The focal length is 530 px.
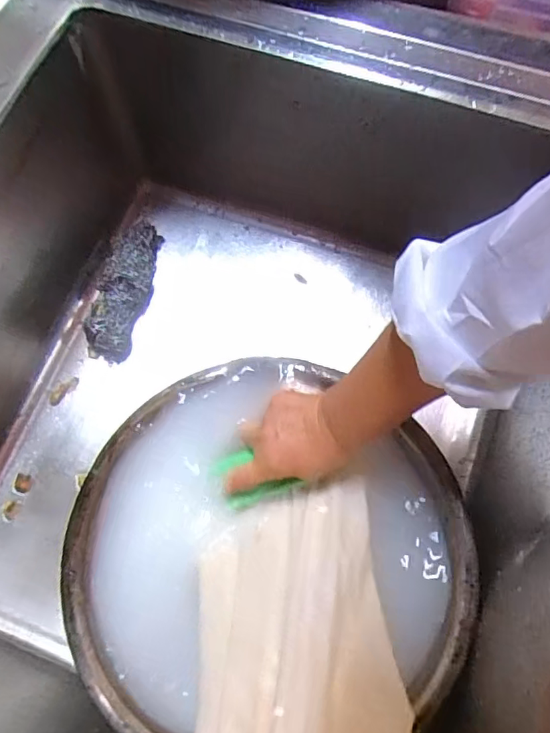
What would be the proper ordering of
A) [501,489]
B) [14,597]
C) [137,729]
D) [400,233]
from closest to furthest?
[137,729] < [501,489] < [14,597] < [400,233]

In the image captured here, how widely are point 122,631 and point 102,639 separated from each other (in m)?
0.018

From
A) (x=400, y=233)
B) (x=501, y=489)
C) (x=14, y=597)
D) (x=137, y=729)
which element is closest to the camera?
(x=137, y=729)

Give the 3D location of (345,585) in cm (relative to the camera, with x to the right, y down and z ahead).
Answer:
(5.2, 16.1, 39.4)

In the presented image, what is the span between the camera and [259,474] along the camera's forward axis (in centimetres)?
46.8

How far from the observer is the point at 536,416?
470mm

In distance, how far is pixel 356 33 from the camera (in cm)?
44.6

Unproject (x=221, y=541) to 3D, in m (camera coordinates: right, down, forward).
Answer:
(-0.047, 0.153, 0.468)

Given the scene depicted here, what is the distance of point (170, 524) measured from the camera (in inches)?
18.57

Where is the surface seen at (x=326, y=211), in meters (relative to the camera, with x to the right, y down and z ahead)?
(0.063, -0.188, 0.648)

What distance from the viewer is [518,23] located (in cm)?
45.5

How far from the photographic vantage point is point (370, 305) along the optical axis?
25.67 inches

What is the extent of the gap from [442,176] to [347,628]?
419 mm

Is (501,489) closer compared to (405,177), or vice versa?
(501,489)

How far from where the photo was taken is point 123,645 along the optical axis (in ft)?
1.460

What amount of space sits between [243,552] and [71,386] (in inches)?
11.80

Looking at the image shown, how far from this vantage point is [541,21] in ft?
1.493

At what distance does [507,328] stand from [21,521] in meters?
0.534

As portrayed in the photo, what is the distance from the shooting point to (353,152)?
0.545 m

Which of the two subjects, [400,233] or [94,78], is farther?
[400,233]

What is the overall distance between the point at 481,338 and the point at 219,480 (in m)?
0.280

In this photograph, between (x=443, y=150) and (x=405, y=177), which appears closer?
(x=443, y=150)

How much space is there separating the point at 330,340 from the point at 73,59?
1.290ft
